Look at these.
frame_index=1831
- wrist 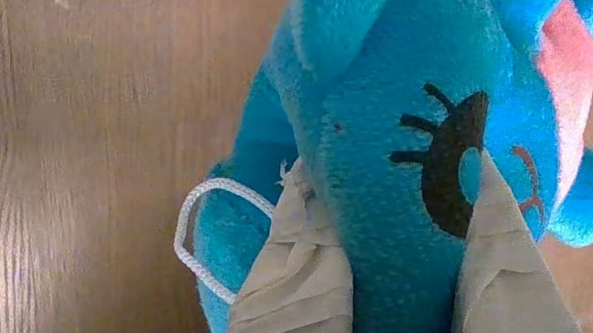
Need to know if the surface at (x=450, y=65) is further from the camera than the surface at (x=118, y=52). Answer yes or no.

no

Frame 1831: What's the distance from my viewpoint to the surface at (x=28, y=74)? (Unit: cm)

about 48.2 centimeters

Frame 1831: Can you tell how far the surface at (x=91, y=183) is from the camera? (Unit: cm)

about 54.1 centimeters

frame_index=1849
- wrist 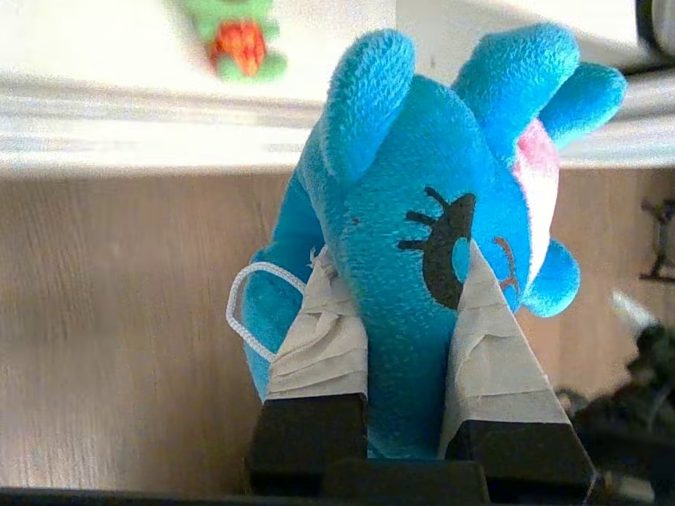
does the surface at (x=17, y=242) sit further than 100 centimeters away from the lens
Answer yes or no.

no

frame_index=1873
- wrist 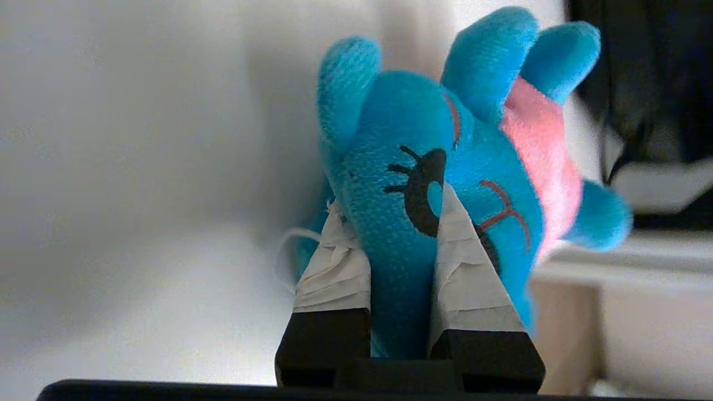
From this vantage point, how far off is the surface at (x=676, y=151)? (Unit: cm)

about 42.3 centimeters

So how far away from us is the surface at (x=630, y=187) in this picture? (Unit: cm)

about 46.9 centimeters

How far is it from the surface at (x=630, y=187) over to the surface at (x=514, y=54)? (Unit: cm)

about 43.7 centimeters

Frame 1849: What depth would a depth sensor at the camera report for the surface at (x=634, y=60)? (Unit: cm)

about 53.1 centimeters

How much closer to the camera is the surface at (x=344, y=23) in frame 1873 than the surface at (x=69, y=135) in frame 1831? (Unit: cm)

32.3 centimeters

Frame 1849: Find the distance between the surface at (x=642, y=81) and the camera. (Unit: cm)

about 51.9 centimeters

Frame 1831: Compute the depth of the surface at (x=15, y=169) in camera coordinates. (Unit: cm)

about 49.9 centimeters

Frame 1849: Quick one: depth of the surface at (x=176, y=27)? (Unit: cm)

about 64.4 centimeters

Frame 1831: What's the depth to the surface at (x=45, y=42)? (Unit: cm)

about 48.2 centimeters

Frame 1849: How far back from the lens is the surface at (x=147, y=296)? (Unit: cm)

about 71.1 centimeters

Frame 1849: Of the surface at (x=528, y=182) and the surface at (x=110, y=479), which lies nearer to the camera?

the surface at (x=528, y=182)

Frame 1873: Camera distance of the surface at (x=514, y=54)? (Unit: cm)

about 14.7 centimeters

